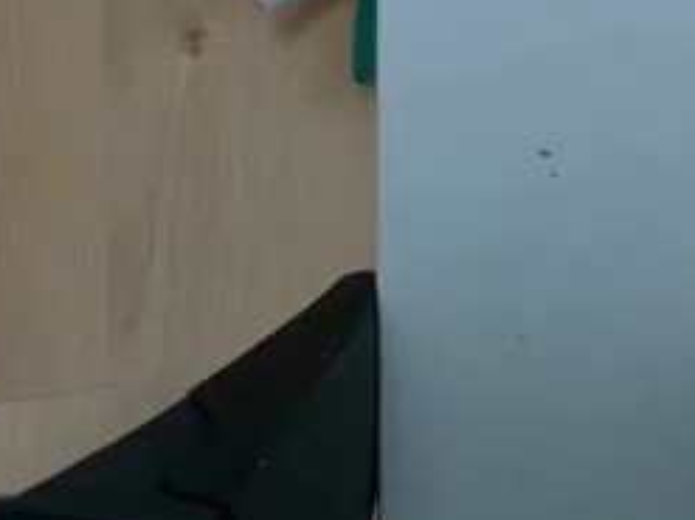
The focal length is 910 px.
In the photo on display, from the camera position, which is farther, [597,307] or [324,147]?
[324,147]

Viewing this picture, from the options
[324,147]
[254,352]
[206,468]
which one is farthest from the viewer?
[324,147]

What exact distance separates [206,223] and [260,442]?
88 millimetres

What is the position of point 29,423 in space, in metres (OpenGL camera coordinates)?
(-0.047, -0.024, -0.153)

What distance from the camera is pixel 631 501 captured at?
9.3 cm

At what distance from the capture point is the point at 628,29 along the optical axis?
0.324ft

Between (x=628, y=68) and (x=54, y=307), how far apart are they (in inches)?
3.96

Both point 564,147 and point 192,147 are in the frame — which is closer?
point 564,147

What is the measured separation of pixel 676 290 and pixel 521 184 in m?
0.020

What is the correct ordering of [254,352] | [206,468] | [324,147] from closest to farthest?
[206,468], [254,352], [324,147]

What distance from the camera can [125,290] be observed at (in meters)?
0.156

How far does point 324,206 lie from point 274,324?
0.068ft

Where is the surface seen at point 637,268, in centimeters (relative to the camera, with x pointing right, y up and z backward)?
(3.1, -0.1, -9.5)

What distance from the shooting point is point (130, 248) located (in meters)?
0.157

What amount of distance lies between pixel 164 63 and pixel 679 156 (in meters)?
0.098

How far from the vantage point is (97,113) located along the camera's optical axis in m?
0.163

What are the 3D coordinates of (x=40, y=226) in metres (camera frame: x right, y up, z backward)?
(-0.049, 0.006, -0.160)

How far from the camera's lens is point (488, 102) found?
0.100m

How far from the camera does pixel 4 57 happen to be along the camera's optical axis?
16.8 cm

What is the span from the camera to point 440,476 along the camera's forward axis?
9.6 centimetres

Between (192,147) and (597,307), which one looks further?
(192,147)

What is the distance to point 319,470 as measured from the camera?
0.081 metres
